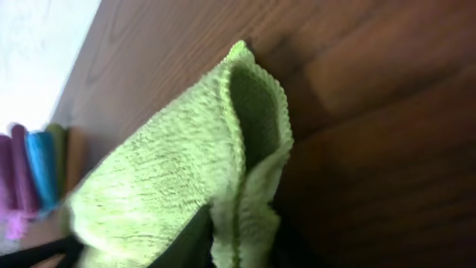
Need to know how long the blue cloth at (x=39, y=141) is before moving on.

12.0 centimetres

